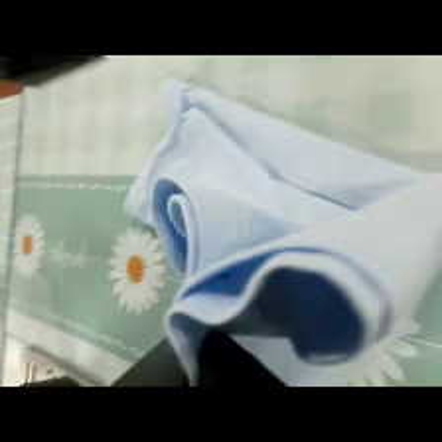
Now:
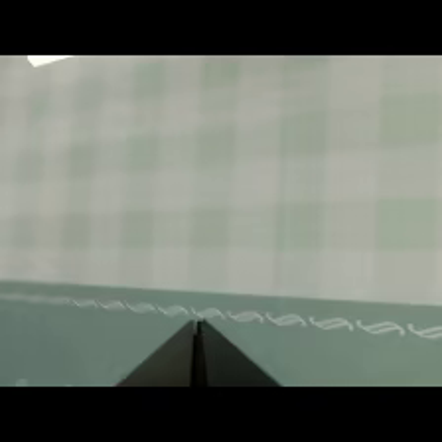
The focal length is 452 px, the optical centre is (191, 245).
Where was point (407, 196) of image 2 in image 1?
out of view
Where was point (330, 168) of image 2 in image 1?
out of view
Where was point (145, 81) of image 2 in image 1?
out of view
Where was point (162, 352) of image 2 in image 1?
on the gripper
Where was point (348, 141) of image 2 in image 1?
out of view
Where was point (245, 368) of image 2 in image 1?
on the gripper
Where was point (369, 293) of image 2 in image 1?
out of view
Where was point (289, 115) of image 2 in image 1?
out of view
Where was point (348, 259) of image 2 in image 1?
out of view
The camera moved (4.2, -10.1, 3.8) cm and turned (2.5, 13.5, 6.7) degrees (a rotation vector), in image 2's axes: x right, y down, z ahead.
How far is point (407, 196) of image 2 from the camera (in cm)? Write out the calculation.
In image 1: out of view, so can't triangulate
Depth ≈ 32.8 cm
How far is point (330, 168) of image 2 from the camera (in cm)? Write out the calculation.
In image 1: out of view, so can't triangulate
Depth ≈ 35.6 cm
